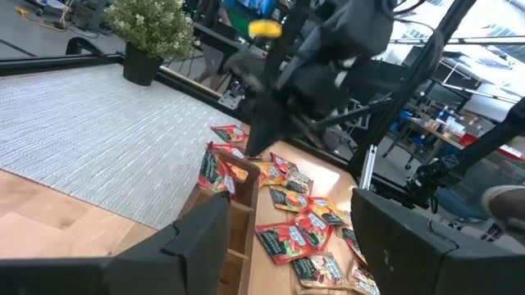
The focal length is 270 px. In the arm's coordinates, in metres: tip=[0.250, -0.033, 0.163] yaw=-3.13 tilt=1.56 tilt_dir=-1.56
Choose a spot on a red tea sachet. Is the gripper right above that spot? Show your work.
Red tea sachet: pixel (287, 246)
Spot straight below the gripper: below the picture
Offset right in the picture ≈ 0.103 m
Offset up in the picture ≈ 0.192 m
Picture right, in the arm's axes = (cos(yaw), sin(yaw)) = (cos(-3.13), sin(-3.13)) = (-1.000, -0.012)
Picture up, in the arm's axes = (-sin(yaw), cos(yaw)) = (0.012, -1.000)
Move = offset right * picture right + offset up * picture up = 0.103 * (-1.000, -0.012) + 0.192 * (0.012, -1.000) = (-0.101, -0.193) m
Target = tip + move = (0.250, -0.033) + (-0.101, -0.193) = (0.149, -0.226) m
Length of the move = sqrt((-0.101)^2 + (-0.193)^2) = 0.218 m
Lined up (within 0.02 m)? 0.218 >= 0.02, so no
